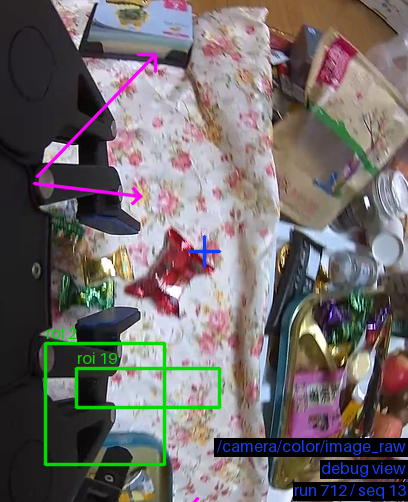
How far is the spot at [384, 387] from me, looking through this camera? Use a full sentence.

Measured from the camera, the spot at [384, 387] is 16.1 inches away.

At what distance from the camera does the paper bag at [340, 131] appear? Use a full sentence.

From the lens, the paper bag at [340, 131] is about 12.1 inches away.

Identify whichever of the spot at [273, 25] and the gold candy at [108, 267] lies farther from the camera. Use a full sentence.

Checking the spot at [273, 25] against the gold candy at [108, 267], the farther from the camera turns out to be the spot at [273, 25].

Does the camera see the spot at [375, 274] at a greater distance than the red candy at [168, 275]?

yes

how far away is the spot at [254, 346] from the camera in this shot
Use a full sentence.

The photo places the spot at [254, 346] at a depth of 12.4 inches.

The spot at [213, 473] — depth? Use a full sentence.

The distance from the camera to the spot at [213, 473] comes out to 12.6 inches.

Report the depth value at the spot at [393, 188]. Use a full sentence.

The depth of the spot at [393, 188] is 13.0 inches.

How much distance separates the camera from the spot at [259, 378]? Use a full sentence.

The z-distance from the camera to the spot at [259, 378] is 12.3 inches.

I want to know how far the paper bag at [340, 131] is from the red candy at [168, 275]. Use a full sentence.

The vector from the paper bag at [340, 131] to the red candy at [168, 275] has a length of 10.3 inches.

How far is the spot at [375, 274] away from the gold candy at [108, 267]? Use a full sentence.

The distance of the spot at [375, 274] from the gold candy at [108, 267] is about 14.4 inches.

